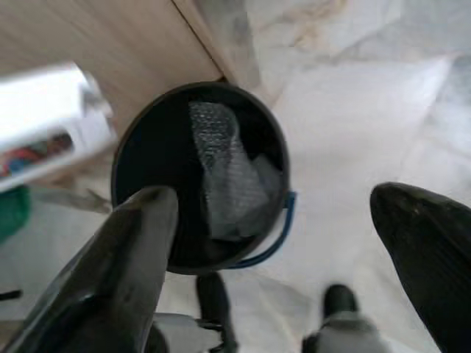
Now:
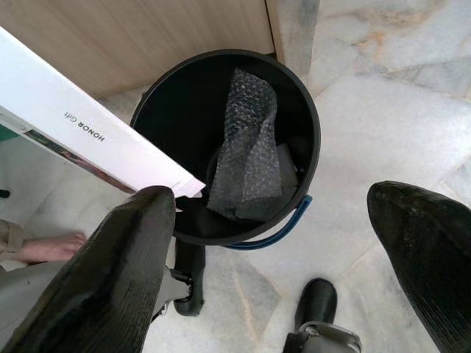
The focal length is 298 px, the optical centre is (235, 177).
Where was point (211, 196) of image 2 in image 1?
[212, 226]
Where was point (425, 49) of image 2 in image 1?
[355, 27]
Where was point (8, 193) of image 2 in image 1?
[20, 292]
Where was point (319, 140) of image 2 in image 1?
[282, 139]
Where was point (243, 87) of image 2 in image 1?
[202, 116]
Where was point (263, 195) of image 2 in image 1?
[253, 206]
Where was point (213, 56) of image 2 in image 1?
[165, 99]
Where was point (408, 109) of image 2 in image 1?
[361, 84]
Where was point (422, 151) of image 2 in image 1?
[387, 116]
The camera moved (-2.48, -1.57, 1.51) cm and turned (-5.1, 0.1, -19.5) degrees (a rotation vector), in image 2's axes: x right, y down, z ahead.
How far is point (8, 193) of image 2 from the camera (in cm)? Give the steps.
Same point in image 1: (20, 292)
Lens distortion: small
Without the rotation = (20, 292) rotated by (5.1, -0.1, 19.5) degrees = (2, 187)
Disparity in x = 2 - 8 = -6 px, too small to triangulate
Estimated depth: about 87.4 cm
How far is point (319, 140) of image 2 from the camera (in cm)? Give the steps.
Same point in image 1: (282, 139)
Lens distortion: small
Without the rotation = (282, 139) rotated by (5.1, -0.1, 19.5) degrees = (297, 130)
Disparity in x = 297 - 319 = -22 px
Pixels from centre = 297 - 235 = 62 px
Depth = (focal length * move right - pixels from centre * move ahead) / disparity = (298 * (-2.48) - 62 * 1.51) / (-22) = (-739.04 - 93.62) / (-22) = -832.66 / (-22) = 37.8 cm
